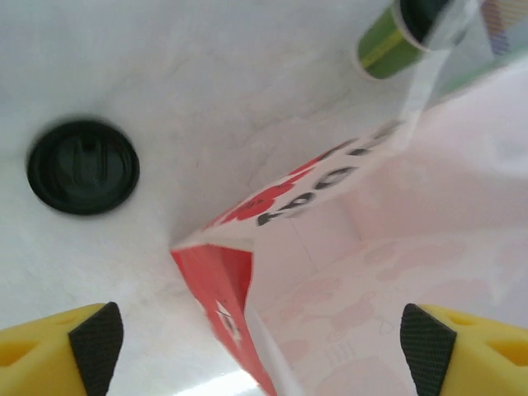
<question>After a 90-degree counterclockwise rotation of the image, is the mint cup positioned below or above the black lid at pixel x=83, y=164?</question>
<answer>above</answer>
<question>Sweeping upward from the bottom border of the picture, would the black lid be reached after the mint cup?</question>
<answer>no</answer>
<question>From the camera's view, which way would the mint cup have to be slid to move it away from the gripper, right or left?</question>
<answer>right</answer>
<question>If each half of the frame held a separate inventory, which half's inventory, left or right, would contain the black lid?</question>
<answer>left</answer>
